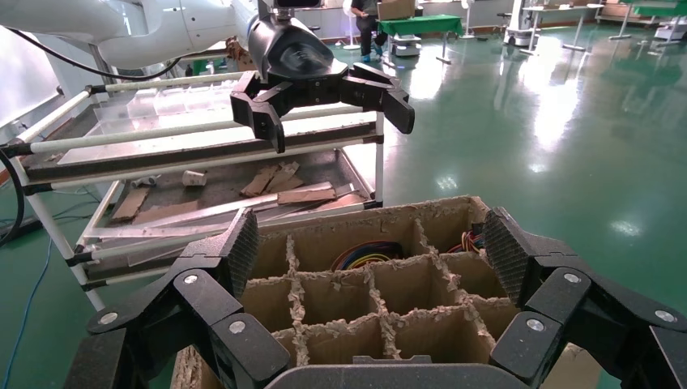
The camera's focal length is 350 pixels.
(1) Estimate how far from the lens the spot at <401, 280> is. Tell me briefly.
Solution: 1.5 ft.
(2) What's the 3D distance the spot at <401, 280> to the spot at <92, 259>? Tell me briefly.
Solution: It's about 3.8 ft.
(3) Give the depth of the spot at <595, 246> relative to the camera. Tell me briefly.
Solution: About 6.0 ft.
